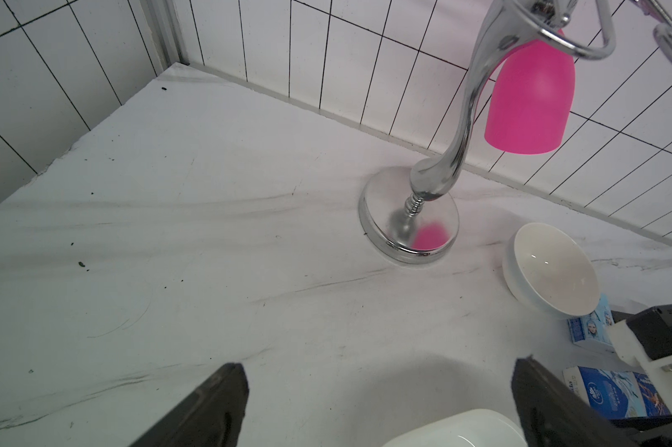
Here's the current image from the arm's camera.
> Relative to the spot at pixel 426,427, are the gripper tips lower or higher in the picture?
Higher.
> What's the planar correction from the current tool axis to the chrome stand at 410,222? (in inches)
Right by 2.2 inches, then down by 3.7 inches.
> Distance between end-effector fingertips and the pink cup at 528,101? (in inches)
Around 10.9 inches.
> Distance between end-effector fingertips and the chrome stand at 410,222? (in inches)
Around 11.5 inches.
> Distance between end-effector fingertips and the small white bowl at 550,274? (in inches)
Around 15.3 inches.
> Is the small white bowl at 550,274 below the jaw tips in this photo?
No.
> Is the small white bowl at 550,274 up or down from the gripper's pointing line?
Down.
